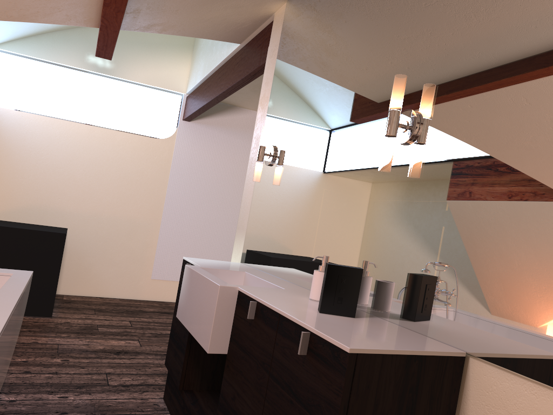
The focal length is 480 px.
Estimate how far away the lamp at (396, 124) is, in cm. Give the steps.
Opposite edges: (405, 75), (387, 172)
Physical size ≈ 33.8 cm
Apparent size = √((405 − 387)² + (172 − 75)²) = 99 px
Distance from the camera = focal length × physical size / apparent size = 480 × 33.8 / 99 = 163.9 cm
